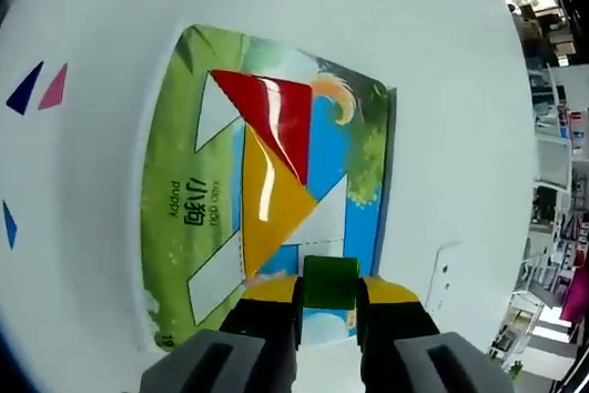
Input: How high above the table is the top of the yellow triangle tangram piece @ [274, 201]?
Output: Approx. 0.024 m.
